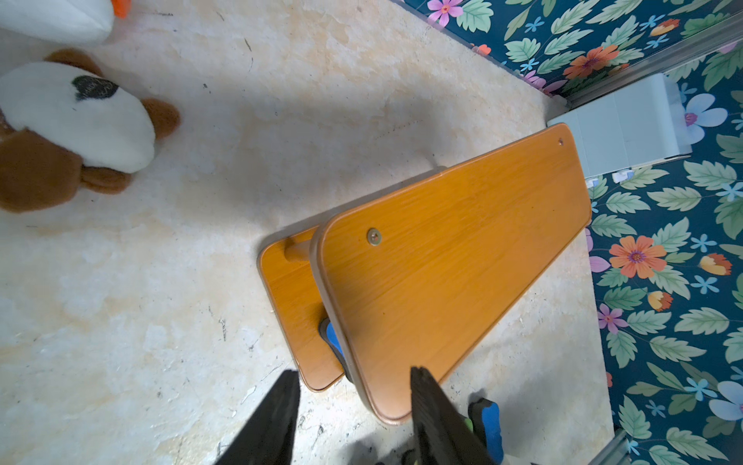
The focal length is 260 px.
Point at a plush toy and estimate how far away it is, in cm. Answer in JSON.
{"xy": [81, 131], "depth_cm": 15.8}
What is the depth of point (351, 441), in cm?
25.8
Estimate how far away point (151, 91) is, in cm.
20.9
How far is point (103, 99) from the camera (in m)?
0.17
